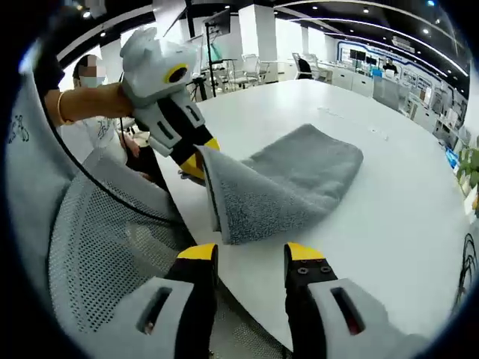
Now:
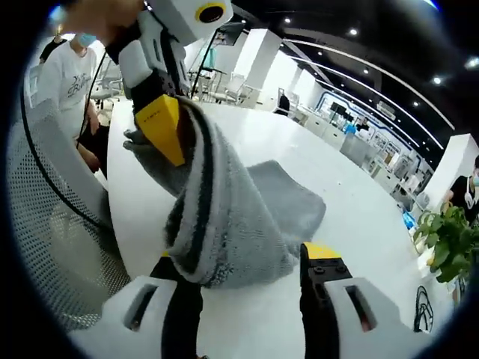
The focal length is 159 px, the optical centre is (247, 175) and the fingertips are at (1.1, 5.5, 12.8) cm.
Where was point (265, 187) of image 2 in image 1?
[301, 149]
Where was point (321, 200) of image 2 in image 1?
[357, 149]
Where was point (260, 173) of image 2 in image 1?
[297, 137]
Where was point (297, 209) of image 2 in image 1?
[333, 161]
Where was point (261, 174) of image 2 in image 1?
[298, 138]
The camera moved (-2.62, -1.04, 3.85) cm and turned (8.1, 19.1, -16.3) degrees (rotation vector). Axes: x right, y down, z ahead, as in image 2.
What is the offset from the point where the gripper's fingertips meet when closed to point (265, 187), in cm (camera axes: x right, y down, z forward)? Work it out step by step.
In image 1: (301, 149)
Lens distortion: too large to triangulate
Estimated depth ≈ 29.9 cm
Right of the camera = (x - centre x) · depth / focal length = (265 - 247) · 29.9 / 159 = 3.4 cm
Down from the camera = (y - centre y) · depth / focal length = (187 - 175) · 29.9 / 159 = 2.3 cm
From the fingertips = (right, down, depth) - fingertips = (3.4, 2.3, 29.9) - (1.1, 5.5, 12.8) = (2.3, -3.2, 17.1) cm
Between the fingers? no
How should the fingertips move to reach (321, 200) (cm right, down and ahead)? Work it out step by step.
In image 1: (357, 149)
Lens distortion: too large to triangulate
Estimated depth ≈ 32.1 cm
Right of the camera ≈ 16.3 cm
Down from the camera ≈ 5.5 cm
From the fingertips = (right, down, depth) - fingertips = (16.3, 5.5, 32.1) - (1.1, 5.5, 12.8) = (15.2, 0.0, 19.3) cm
Between the fingers? no
